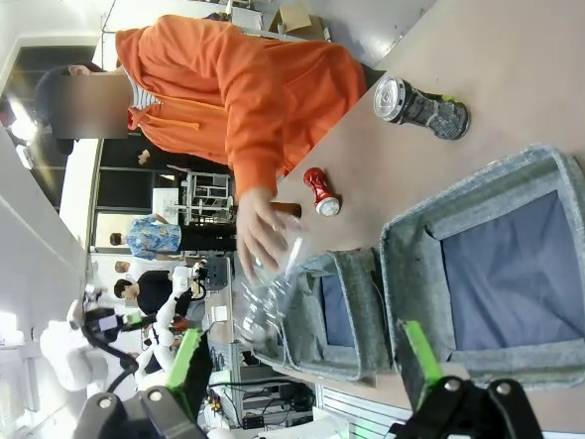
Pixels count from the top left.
Depth to the spot at (337,197), please.
Approximately 77.7 centimeters
I want to know how far the red can seen at (321,192) is from the camera.
Approximately 78.1 centimeters
what is distance of the black-blue can seen at (420,106) to the camera
Approximately 41.1 centimeters
How far does the spot at (120,88) lie from the point of view of this shot?
Approximately 80.2 centimeters
Please tell me the depth of the spot at (283,414) as seen from the camera.
Approximately 236.8 centimeters
